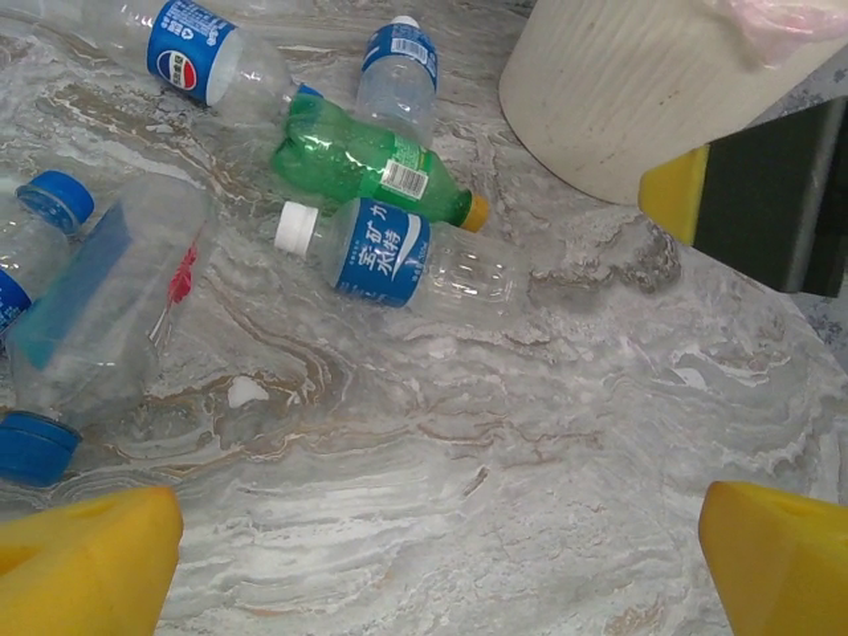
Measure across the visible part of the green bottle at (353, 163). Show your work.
True span: about 15.6 cm
Edges: (285, 130), (481, 225)
Span in the image = sqrt((481 - 285)^2 + (225 - 130)^2) = 218 px
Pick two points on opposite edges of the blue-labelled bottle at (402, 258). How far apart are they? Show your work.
True span: about 5.8 cm
Edges: (389, 305), (415, 215)
Span in the image = sqrt((415 - 389)^2 + (305 - 215)^2) = 94 px
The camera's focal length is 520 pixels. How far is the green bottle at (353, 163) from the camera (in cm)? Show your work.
Depth = focal length * true span / span in the image = 520 * 15.6 / 218 = 37.2 cm
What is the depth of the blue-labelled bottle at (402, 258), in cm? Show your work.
Depth = focal length * true span / span in the image = 520 * 5.8 / 94 = 32.1 cm
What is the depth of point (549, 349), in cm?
39.8
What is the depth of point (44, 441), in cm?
21.2
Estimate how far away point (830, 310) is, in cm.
61.4
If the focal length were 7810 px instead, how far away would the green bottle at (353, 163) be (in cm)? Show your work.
Depth = focal length * true span / span in the image = 7810 * 15.6 / 218 = 558.9 cm
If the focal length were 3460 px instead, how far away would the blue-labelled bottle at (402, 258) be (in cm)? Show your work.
Depth = focal length * true span / span in the image = 3460 * 5.8 / 94 = 213.5 cm
